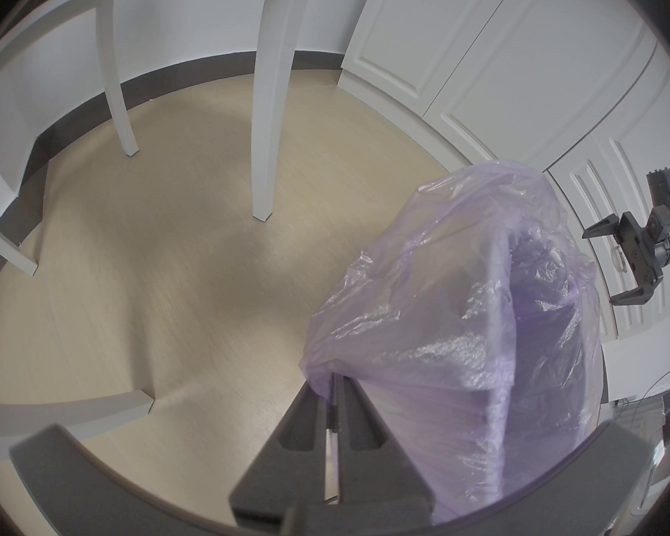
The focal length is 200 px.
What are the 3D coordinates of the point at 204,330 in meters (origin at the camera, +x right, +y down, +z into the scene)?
(-0.172, 0.083, 0.228)

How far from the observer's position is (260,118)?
16.6cm

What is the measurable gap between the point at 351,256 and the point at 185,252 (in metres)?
0.268

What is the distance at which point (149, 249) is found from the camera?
23.6cm

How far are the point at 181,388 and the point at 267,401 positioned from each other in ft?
0.372

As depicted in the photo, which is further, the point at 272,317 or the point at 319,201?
the point at 319,201

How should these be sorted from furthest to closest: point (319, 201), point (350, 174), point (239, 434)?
point (350, 174)
point (319, 201)
point (239, 434)

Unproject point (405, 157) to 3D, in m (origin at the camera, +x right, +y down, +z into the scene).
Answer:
(0.222, -0.341, 0.563)

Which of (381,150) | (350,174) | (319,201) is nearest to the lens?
(319,201)

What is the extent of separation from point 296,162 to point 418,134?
0.511 meters

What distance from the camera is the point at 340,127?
20.43 inches

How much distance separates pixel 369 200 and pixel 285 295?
10.80 inches

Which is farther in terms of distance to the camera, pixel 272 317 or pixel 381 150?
pixel 381 150

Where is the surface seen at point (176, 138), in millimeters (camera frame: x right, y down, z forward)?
(-357, -295, 328)

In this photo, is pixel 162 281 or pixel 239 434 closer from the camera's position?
pixel 239 434

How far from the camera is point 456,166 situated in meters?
0.598

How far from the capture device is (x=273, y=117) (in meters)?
0.169

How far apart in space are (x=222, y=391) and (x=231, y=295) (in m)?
0.129

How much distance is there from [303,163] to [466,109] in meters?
0.540

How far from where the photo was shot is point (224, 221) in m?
0.296

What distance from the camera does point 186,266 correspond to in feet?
0.819

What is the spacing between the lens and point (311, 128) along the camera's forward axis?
473mm

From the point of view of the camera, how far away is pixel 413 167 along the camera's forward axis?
552 millimetres
